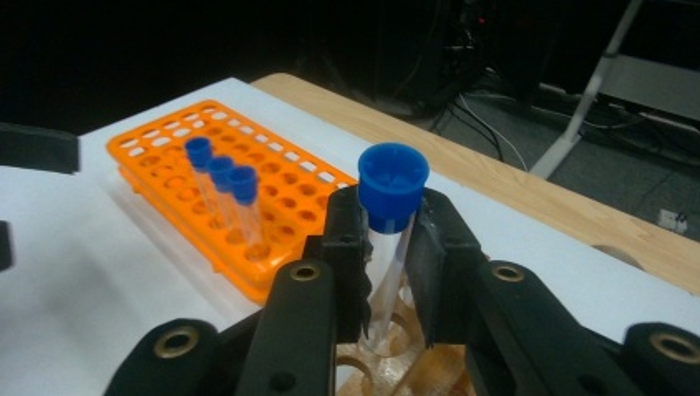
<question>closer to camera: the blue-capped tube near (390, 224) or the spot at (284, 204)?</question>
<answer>Between the blue-capped tube near (390, 224) and the spot at (284, 204), the one that comes first in depth is the blue-capped tube near (390, 224).</answer>
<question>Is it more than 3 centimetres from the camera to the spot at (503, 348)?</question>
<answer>yes</answer>
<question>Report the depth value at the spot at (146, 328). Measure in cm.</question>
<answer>Seen from the camera, the spot at (146, 328) lies at a depth of 25.7 centimetres.</answer>
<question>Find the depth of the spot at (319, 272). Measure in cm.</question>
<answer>The spot at (319, 272) is at a depth of 6.8 centimetres.</answer>
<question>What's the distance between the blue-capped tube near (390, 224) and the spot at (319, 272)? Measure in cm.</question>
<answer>The spot at (319, 272) lies at a distance from the blue-capped tube near (390, 224) of about 1.8 centimetres.</answer>
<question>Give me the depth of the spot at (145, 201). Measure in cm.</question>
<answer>The depth of the spot at (145, 201) is 35.5 centimetres.</answer>
